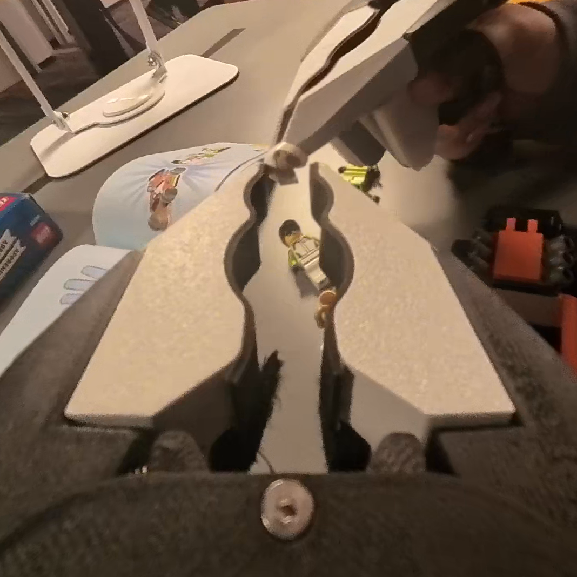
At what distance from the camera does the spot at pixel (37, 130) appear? 0.519 meters
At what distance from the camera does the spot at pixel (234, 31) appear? 0.553 meters
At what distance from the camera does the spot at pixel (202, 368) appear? 0.074 meters
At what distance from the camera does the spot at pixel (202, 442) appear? 0.077 meters
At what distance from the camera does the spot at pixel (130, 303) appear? 0.084 meters
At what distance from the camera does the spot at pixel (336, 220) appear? 0.104 meters
